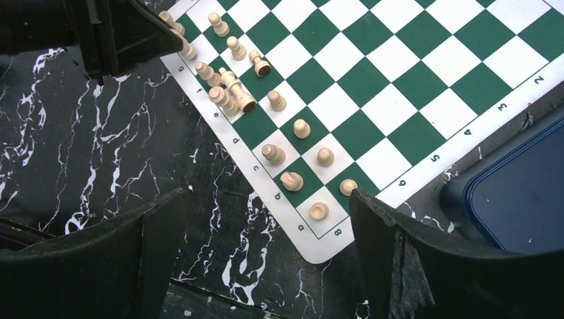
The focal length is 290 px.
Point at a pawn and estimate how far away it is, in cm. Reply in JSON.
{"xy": [261, 64], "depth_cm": 29.3}
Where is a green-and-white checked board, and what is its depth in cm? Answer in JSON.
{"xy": [406, 74], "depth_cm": 27.4}
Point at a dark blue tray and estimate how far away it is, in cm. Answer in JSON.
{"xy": [502, 199], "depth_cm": 24.3}
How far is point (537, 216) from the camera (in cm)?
23.7
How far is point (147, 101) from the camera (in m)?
0.335
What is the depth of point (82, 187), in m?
0.340
